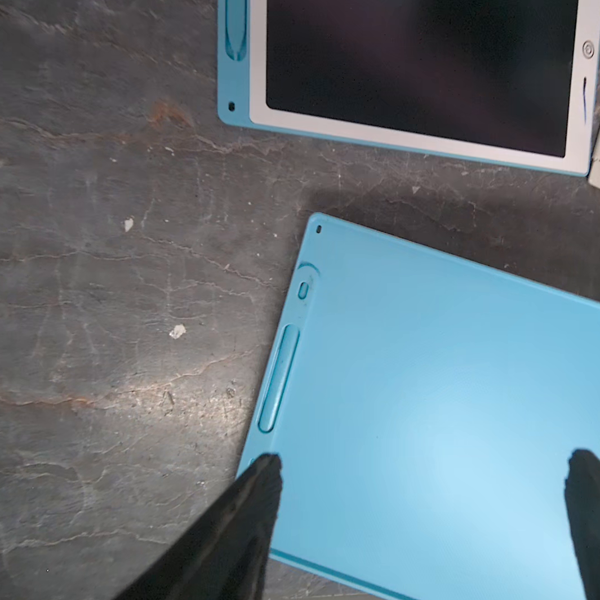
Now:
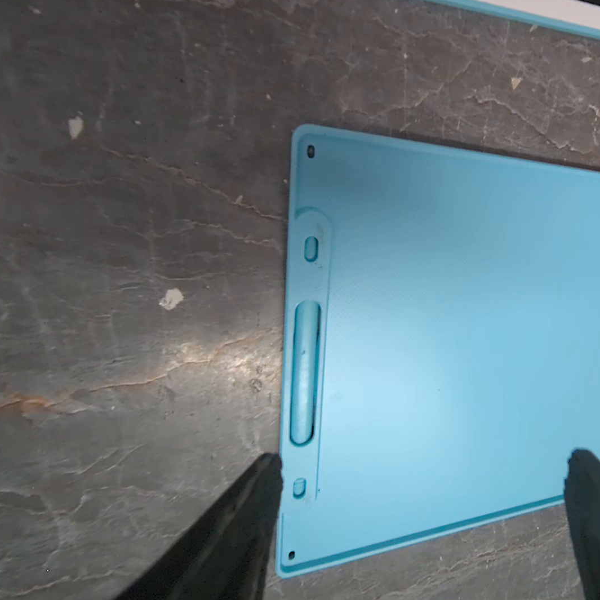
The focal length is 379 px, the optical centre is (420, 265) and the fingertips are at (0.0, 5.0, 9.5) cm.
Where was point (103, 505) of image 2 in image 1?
[117, 478]
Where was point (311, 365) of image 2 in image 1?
[284, 372]
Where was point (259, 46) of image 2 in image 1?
[245, 174]
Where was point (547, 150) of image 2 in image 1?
[440, 231]
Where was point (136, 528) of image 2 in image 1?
[138, 497]
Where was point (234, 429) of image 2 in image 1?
[212, 424]
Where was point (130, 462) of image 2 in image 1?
[139, 446]
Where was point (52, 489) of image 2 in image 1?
[84, 464]
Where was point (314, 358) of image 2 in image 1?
[287, 367]
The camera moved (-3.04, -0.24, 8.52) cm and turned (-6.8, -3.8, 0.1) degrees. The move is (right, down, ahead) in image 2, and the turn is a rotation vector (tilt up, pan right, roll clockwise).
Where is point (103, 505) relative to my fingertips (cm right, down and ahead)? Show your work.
Match in image 1: (117, 478)
Lens distortion: small
Corrected for the turn = (117, 478) rotated by (6.8, 3.8, -0.1) degrees = (171, 415)
Shift in y = 415 − 505 = -90 px
Pixels from centre = 415 − 265 = 150 px
Depth = (focal length × move down − pixels from centre × move ahead) ÷ shift = (379 × (-0.24) − 150 × 8.52) ÷ (-90) = (-90.96 − 1278) ÷ (-90) = -1368.96 ÷ (-90) = 15.2 cm
Right of the camera ≈ -12.8 cm
Down from the camera ≈ 9.1 cm
Offset = (right, down, depth) − fingertips = (-12.8, 9.1, 15.2) − (0.0, 5.0, 9.5) = (-12.8, 4.1, 5.7) cm
Is that point where the fingertips would close? no
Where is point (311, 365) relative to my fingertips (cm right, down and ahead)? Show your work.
Match in image 1: (284, 372)
Lens distortion: small, but non-square pixels can throw off triangulation
Estimated depth ≈ 16.5 cm
Right of the camera ≈ -4.8 cm
Down from the camera ≈ 4.1 cm
Offset = (right, down, depth) − fingertips = (-4.8, 4.1, 16.5) − (0.0, 5.0, 9.5) = (-4.8, -0.9, 7.0) cm
Is that point where the fingertips would close? no
